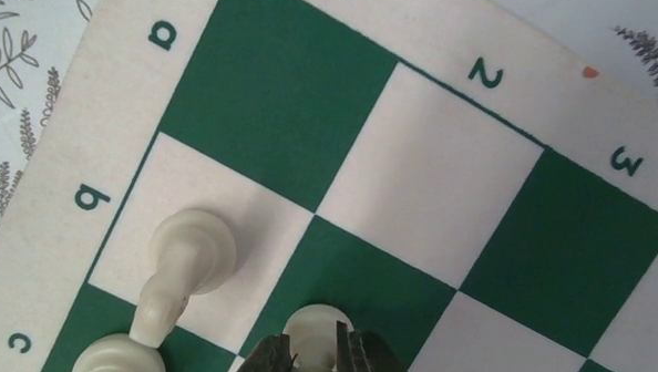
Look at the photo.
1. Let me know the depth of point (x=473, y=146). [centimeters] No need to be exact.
10
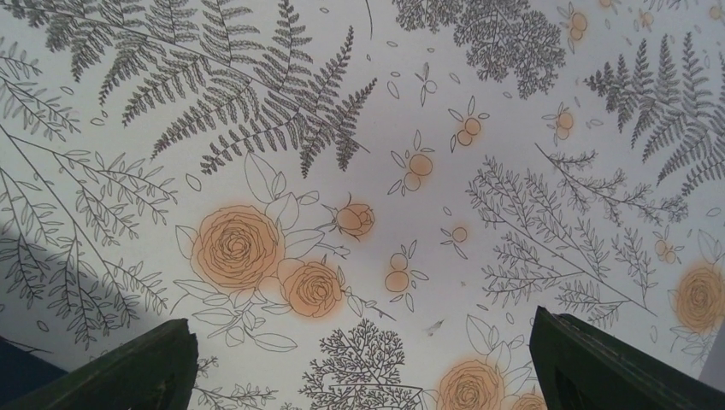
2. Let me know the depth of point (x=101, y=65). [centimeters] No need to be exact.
16
